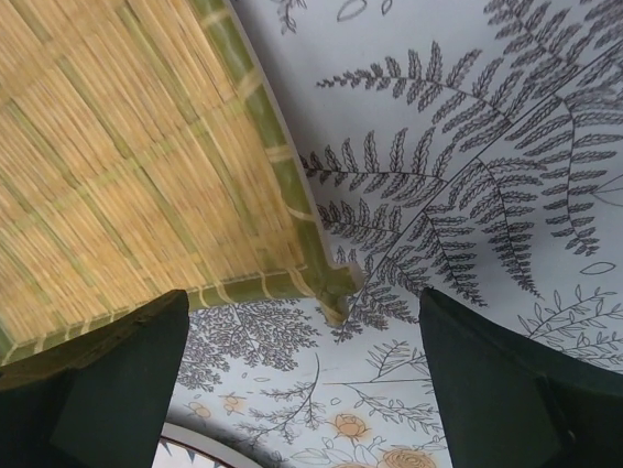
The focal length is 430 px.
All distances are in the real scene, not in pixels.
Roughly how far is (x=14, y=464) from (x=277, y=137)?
0.093 metres

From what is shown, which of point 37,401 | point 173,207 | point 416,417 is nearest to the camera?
point 37,401

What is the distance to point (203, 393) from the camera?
0.801 feet

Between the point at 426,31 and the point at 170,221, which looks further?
the point at 170,221

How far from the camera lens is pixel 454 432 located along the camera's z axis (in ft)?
0.381

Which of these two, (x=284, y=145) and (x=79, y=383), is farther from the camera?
(x=284, y=145)

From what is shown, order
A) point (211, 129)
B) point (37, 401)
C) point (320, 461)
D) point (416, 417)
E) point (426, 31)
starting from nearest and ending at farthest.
point (37, 401) < point (426, 31) < point (211, 129) < point (416, 417) < point (320, 461)

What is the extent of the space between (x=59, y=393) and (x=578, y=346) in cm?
16.3

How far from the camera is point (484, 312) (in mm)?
158

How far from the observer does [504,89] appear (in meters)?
0.115

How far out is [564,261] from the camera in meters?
0.138

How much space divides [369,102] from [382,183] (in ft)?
0.086

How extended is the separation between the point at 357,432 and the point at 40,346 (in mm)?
171

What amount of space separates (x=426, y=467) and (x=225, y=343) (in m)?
0.126

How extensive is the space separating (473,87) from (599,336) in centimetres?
10.1

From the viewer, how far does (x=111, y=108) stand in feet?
0.471

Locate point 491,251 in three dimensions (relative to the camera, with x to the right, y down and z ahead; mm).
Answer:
(60, 6, 144)

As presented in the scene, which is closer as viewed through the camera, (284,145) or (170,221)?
(284,145)

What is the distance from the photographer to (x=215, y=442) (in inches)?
9.94

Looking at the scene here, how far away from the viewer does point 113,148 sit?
0.500 feet

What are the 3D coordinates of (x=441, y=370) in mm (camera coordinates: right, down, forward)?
(38, 40, 125)

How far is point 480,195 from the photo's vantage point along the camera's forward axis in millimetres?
134

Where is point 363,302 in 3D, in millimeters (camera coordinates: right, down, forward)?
(21, 27, 171)
